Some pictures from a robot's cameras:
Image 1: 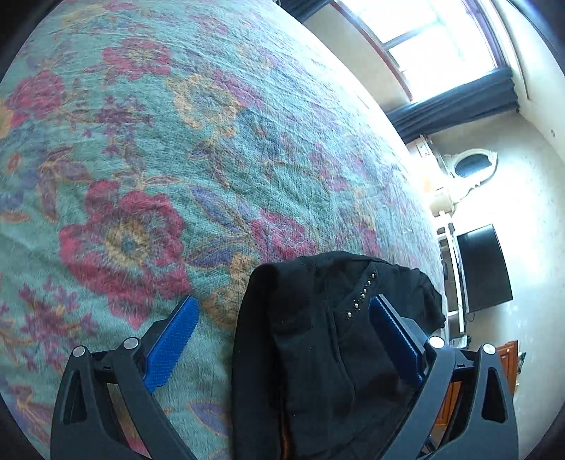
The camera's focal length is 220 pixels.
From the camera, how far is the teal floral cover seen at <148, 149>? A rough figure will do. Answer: 10 centimeters
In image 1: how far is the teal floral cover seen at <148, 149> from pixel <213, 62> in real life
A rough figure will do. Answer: 15 centimeters
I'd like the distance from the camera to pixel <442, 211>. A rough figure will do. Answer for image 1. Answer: 198 centimeters
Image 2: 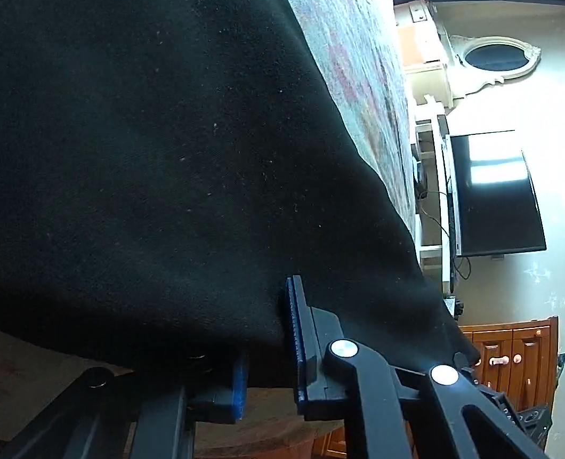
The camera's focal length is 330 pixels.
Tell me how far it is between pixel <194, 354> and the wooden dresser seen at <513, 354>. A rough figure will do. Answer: 145 centimeters
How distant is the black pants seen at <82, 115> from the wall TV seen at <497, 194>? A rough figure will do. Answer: 195 centimeters
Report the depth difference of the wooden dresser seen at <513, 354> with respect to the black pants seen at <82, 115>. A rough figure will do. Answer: 97 centimeters
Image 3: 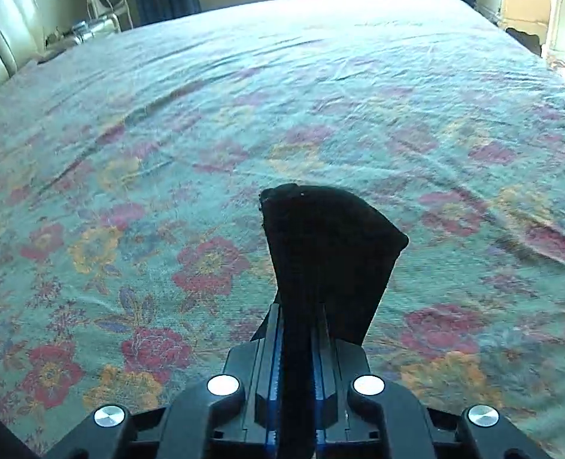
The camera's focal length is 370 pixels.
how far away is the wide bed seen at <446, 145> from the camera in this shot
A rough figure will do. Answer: 41 centimeters
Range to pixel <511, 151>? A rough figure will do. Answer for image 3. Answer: 39 centimeters
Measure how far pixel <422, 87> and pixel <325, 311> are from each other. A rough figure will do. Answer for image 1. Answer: 352 centimeters
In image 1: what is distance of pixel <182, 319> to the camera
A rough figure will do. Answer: 9 centimeters
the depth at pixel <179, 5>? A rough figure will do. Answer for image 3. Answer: 241 centimeters
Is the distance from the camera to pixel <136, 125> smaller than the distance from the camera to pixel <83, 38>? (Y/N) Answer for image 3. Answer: Y
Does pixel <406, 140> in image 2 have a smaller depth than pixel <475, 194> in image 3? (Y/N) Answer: N
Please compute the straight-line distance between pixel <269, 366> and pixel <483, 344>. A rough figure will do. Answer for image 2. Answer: 139 centimeters
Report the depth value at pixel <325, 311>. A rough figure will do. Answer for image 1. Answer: 16 centimeters
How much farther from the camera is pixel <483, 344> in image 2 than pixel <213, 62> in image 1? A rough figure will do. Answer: 95 centimeters
